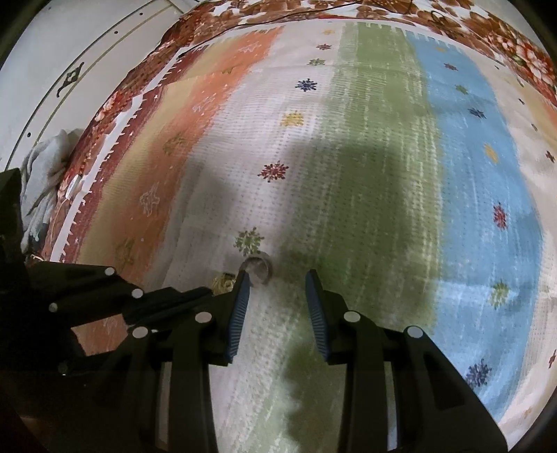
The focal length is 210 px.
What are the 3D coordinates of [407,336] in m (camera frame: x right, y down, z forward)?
(0.049, 0.042, 0.063)

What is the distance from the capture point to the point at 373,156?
0.147m

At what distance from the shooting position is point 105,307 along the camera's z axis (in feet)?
0.294

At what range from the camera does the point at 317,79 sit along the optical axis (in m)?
0.194

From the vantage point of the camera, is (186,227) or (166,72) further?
(166,72)

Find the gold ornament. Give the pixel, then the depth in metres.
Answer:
(222, 281), 0.145 metres

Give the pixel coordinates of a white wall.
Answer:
(62, 52)

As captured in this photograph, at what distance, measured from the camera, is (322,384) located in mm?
103

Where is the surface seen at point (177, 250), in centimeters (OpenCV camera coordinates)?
(-8.5, 2.1, 16.4)

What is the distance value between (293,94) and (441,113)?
154 millimetres

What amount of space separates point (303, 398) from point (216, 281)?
0.336ft

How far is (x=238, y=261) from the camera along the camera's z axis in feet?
0.481

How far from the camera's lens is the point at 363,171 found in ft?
0.477

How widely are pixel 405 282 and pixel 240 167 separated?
0.152 m

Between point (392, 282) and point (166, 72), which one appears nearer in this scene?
point (392, 282)

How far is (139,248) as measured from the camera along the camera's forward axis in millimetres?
177

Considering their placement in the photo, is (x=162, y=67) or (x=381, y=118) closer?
(x=381, y=118)

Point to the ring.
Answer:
(259, 266)

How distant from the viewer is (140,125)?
278 mm

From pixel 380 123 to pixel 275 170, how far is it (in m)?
0.100
